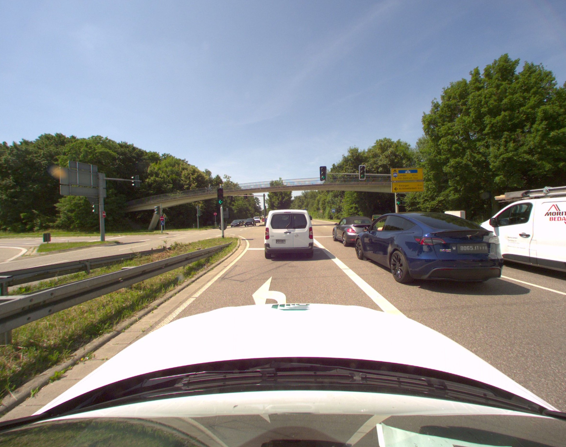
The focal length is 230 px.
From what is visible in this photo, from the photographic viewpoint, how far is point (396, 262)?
5.45m

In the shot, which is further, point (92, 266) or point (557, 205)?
point (92, 266)

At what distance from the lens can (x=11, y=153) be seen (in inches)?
1782

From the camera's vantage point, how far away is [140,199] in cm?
5534

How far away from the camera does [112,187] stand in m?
50.4

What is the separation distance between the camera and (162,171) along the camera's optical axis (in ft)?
188

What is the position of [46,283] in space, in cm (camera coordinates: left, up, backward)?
(579, -144, -592)

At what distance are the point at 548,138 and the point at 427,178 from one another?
10056 millimetres

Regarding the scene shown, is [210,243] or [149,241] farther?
[149,241]

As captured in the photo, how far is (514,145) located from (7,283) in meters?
26.0

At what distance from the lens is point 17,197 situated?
4601 centimetres

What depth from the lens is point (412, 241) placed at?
15.7ft

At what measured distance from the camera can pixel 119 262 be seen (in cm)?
789

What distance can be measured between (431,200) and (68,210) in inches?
2370

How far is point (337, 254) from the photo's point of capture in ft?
30.0

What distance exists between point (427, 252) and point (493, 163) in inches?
702

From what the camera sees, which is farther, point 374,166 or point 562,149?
point 374,166

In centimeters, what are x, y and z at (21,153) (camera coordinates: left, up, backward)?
(4952, 1307, -4495)

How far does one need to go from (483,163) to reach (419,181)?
5.92 meters

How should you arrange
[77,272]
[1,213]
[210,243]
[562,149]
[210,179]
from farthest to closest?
1. [210,179]
2. [1,213]
3. [562,149]
4. [210,243]
5. [77,272]

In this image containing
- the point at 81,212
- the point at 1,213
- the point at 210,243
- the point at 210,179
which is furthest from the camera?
the point at 210,179

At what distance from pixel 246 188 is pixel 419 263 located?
3633 cm

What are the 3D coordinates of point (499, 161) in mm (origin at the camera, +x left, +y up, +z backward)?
(-15593, 4411, -16357)
